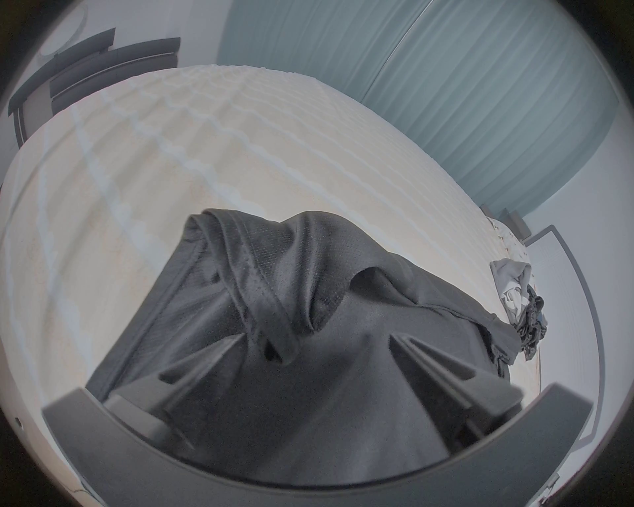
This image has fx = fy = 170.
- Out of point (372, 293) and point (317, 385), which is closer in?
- Point (317, 385).
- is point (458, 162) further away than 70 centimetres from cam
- Yes.
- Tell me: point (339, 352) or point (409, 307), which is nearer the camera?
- Point (339, 352).
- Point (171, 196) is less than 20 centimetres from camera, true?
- Yes.
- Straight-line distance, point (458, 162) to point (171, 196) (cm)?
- 163.2 centimetres.
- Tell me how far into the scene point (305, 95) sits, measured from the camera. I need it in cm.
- 40.1 centimetres.
